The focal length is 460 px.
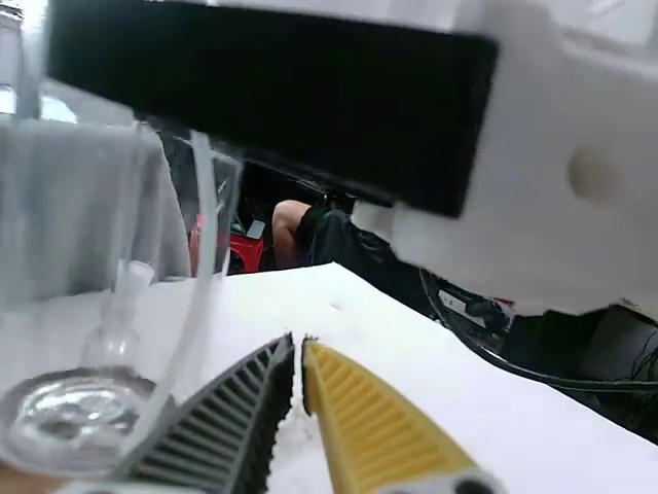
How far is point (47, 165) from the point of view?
457mm

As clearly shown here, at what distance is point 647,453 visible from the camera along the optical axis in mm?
511

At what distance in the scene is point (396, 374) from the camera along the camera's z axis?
54.7cm

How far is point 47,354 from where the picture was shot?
0.450 meters

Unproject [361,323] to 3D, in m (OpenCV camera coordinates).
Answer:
(0.044, 0.106, 0.652)

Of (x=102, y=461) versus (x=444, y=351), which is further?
(x=444, y=351)

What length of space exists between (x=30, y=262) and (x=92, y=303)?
0.295ft

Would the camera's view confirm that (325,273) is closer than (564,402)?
No

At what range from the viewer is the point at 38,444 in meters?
0.338

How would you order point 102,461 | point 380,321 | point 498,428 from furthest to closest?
point 380,321
point 498,428
point 102,461

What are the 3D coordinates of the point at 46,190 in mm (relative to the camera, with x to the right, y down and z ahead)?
(-283, -58, 466)

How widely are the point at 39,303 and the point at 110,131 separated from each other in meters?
0.201

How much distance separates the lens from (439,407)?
0.504 meters

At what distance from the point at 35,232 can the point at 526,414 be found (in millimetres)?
565

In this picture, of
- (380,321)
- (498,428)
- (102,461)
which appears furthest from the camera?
(380,321)

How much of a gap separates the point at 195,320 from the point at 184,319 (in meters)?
0.013

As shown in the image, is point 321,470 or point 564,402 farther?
point 564,402

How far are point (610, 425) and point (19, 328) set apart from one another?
2.188 feet

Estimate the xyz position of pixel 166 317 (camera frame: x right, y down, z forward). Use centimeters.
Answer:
(-19.9, 8.3, 56.3)

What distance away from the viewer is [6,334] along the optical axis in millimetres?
466

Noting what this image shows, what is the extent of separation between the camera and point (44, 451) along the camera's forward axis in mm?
335

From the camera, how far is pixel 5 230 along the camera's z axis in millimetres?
452

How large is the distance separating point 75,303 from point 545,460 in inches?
21.00
